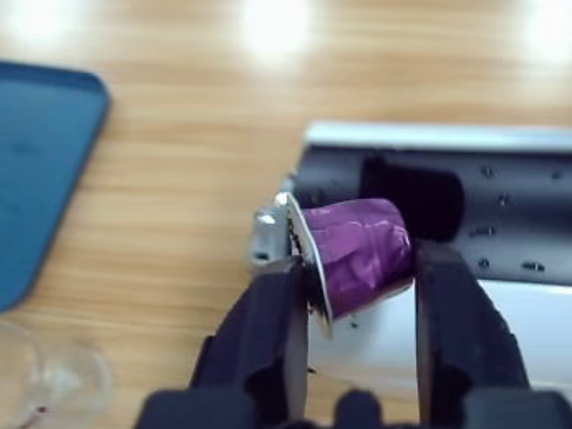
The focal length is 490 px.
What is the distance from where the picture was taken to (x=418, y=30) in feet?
1.53

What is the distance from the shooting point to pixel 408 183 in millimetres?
176

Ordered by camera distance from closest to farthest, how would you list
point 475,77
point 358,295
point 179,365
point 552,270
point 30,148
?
point 358,295 < point 552,270 < point 179,365 < point 475,77 < point 30,148

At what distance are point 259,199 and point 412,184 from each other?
0.26 metres

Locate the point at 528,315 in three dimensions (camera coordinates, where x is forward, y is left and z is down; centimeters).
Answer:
(14.9, -7.8, 3.2)

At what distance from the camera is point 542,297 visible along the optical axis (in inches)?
5.74

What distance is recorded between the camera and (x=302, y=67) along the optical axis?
47.5 centimetres

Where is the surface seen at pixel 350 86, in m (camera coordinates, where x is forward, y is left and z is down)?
(0.456, -0.059, -0.114)

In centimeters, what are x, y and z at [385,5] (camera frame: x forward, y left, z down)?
(48.6, -9.5, -19.6)

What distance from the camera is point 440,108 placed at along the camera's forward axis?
429 millimetres

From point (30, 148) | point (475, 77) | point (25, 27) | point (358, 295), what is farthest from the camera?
point (25, 27)

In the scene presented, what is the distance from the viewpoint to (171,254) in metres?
0.42

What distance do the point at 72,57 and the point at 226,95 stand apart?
0.545 feet

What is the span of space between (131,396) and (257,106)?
267mm

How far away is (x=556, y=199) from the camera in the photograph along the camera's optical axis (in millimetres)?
156

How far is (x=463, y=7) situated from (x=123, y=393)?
1.463 ft

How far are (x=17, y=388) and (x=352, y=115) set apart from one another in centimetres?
34.3

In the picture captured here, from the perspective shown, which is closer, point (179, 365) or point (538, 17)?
point (179, 365)

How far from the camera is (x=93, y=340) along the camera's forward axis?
404 millimetres

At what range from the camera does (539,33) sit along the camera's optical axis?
44.0cm

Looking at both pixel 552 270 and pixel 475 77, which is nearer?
pixel 552 270

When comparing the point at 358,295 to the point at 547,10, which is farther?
the point at 547,10

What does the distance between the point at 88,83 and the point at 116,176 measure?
0.340ft
